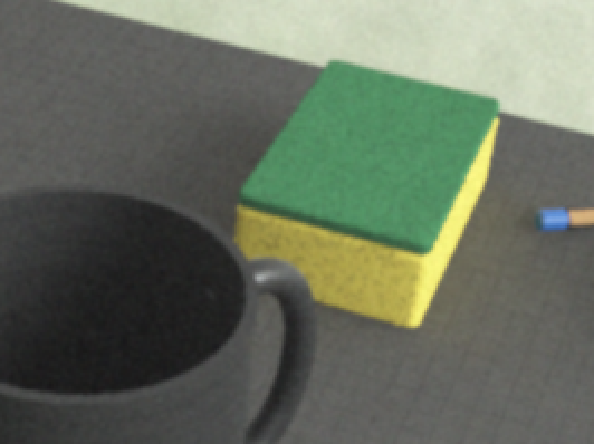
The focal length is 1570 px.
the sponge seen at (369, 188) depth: 22 in.
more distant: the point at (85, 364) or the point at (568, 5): The point at (568, 5).
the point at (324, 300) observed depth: 22 in.
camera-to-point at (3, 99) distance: 26 in.
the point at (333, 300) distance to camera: 22 in.
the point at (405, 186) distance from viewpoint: 22 in.
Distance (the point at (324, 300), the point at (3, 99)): 7 in.
